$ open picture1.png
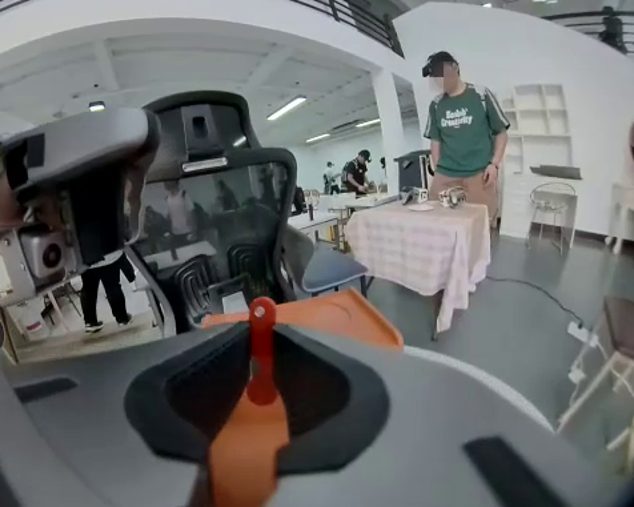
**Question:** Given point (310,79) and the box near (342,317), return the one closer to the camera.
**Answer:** The box near (342,317) is closer to the camera.

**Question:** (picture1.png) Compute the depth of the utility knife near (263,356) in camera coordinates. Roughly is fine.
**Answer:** About 0.1 metres.

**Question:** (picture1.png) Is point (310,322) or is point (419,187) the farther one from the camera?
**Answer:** point (419,187)

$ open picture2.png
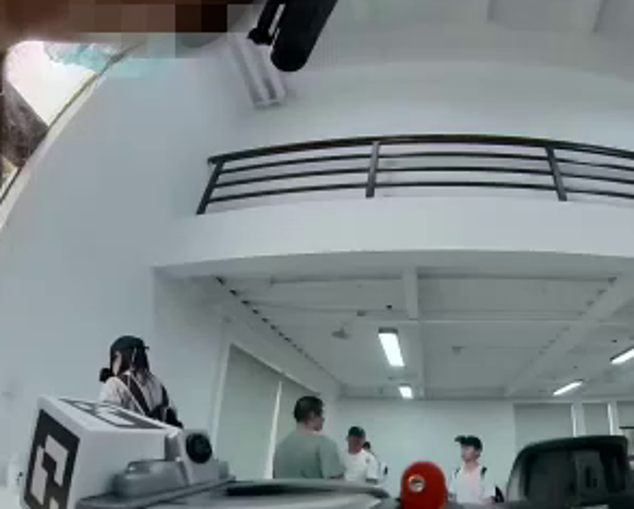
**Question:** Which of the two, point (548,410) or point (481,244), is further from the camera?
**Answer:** It would be point (548,410).

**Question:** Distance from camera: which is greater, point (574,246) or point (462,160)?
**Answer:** Point (462,160) is further.

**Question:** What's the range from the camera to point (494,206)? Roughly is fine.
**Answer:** Approximately 2.1 metres.

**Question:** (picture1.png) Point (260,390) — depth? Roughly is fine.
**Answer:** About 0.1 metres.

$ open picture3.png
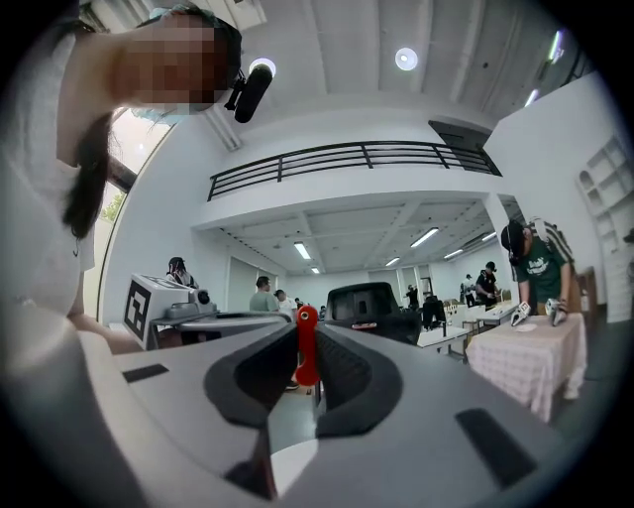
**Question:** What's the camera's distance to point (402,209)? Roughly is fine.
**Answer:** That's 2.4 metres.

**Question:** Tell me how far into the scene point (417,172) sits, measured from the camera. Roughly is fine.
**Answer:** Estimated at 1.8 metres.

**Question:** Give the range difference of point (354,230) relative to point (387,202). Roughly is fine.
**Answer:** Point (354,230) is farther by 0.8 metres.

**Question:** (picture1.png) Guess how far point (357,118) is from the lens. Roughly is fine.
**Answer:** That's 4.4 metres.

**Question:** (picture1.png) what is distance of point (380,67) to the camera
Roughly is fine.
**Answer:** I'd estimate 2.1 metres.

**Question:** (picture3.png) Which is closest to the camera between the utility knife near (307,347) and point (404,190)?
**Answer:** Should be the utility knife near (307,347).

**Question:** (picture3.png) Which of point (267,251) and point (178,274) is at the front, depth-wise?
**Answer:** Point (178,274) is nearer.

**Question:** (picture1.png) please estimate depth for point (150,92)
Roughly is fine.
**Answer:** It's roughly 1.6 metres from the lens.

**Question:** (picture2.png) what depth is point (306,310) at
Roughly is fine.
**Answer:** It's roughly 3.5 metres from the lens.

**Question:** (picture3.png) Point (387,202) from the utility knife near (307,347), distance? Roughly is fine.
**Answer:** Roughly 2.8 metres in a straight line.

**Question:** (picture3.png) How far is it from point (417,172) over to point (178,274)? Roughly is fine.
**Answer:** They're about 3.3 metres apart.

